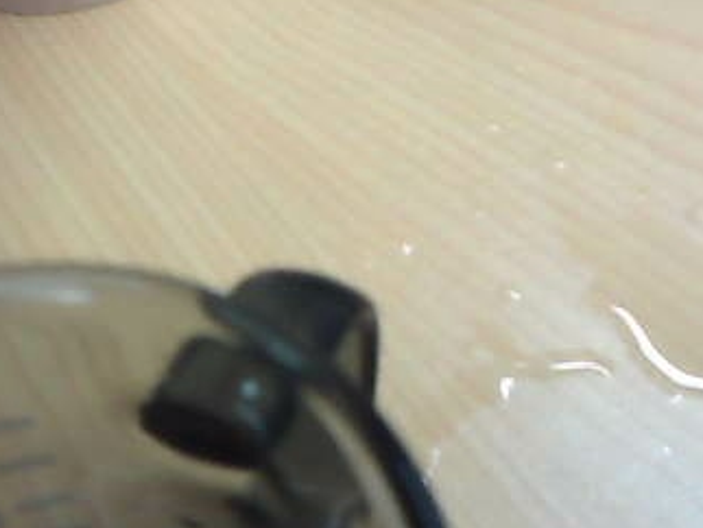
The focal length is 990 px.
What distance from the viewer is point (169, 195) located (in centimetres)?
15.8

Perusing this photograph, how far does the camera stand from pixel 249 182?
159 millimetres

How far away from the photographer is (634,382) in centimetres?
13.0

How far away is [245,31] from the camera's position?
185 mm

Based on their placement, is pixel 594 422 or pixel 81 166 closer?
pixel 594 422

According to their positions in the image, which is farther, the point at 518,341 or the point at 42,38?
the point at 42,38

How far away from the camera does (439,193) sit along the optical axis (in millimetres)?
154

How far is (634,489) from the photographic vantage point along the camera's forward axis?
0.396 feet

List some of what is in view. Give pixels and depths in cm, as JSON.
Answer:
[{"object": "spill", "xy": [686, 476], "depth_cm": 12.1}]

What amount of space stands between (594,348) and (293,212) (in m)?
0.050

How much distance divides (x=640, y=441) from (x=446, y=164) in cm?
5.5

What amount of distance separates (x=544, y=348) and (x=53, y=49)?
0.359ft

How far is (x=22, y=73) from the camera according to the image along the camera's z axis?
0.595ft

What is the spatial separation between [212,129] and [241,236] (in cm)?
2.5

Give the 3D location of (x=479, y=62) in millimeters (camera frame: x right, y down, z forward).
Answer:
(22, -36, 174)

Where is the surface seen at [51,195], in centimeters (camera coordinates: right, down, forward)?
(-4.9, -1.1, 16.0)

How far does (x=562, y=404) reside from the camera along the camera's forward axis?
12.9cm
